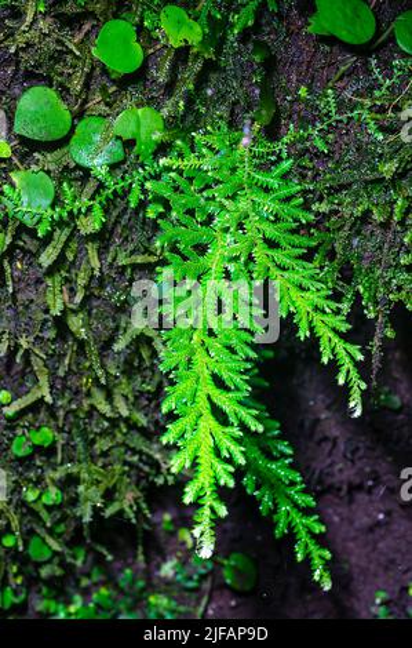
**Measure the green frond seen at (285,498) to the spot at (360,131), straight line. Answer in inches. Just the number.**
3.7

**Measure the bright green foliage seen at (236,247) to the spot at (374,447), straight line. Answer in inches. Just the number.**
4.9

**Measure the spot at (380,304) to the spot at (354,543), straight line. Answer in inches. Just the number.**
4.4

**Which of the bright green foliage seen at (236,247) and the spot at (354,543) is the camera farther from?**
spot at (354,543)

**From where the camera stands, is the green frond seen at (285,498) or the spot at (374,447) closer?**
green frond seen at (285,498)

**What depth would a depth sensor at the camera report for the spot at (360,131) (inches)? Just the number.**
8.6

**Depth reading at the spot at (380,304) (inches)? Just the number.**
8.9

